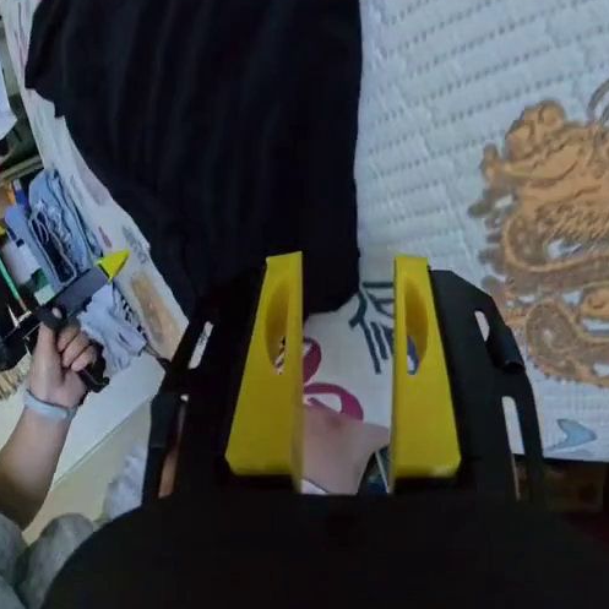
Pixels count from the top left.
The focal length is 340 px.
what's the real distance the point at (164, 166) to the point at (517, 531)
(Unit: cm) Roughly is fine. Number only.
Answer:
32
Between the point at (164, 166) and the point at (517, 531), which is further from where the shot was taken?
Answer:
point at (164, 166)
Which one is closer to the lens, the point at (599, 55) or the point at (264, 135), in this image?
Answer:
point at (599, 55)
What distance separates the point at (253, 155) from the camera (cm)? Roughly is fine. Number only.
Answer:
21
What depth would a depth sensor at the camera report for the point at (229, 92) (cm)? Roughly is fine. Number only.
Answer:
19
